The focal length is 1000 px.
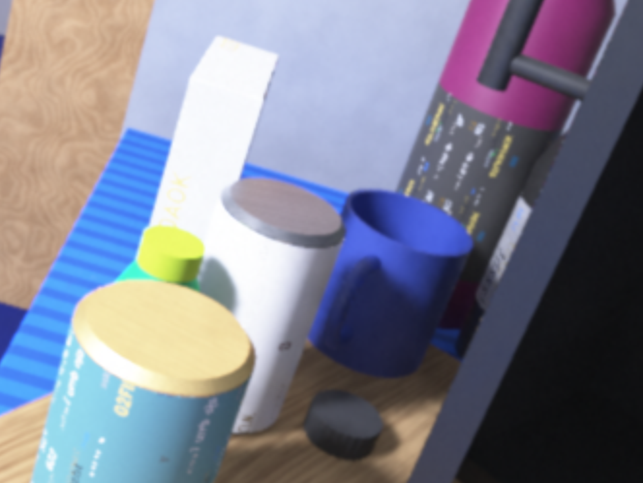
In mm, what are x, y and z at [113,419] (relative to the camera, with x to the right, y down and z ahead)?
(-77, 66, 365)

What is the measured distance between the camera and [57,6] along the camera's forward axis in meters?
1.601

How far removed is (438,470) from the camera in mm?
376

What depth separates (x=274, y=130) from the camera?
91.9 centimetres

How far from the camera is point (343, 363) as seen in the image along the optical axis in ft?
2.031

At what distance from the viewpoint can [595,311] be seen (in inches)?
23.23

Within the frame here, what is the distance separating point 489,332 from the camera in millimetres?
352

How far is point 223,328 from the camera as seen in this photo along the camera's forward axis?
40.0 centimetres

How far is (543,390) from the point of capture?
0.596 m
